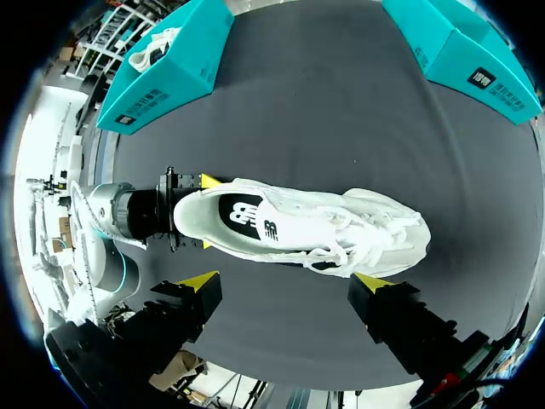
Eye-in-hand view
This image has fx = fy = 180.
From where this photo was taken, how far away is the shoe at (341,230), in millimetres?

Roughly 149 mm

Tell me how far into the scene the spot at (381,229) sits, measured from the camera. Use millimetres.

Roughly 144 mm

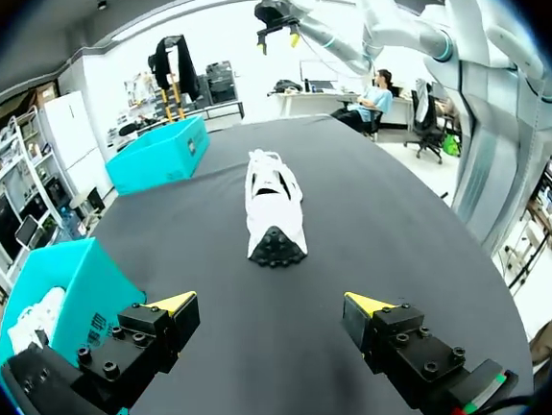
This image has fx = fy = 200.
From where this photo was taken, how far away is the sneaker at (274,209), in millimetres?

Roughly 269 mm

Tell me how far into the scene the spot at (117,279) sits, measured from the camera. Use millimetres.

Roughly 207 mm

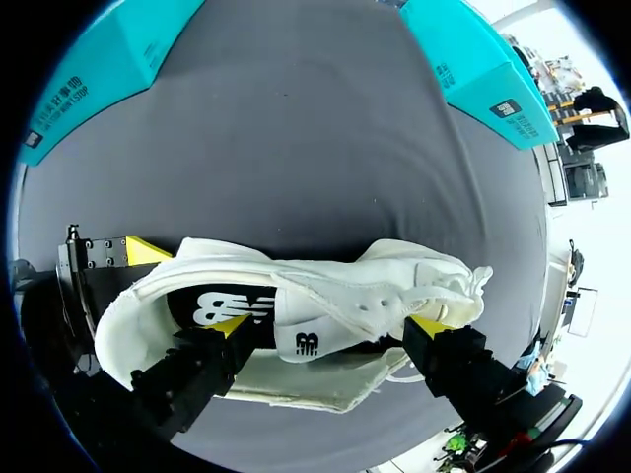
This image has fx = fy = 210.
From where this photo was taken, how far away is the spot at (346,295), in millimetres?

Roughly 83 mm

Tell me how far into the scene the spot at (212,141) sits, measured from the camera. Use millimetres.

Roughly 143 mm

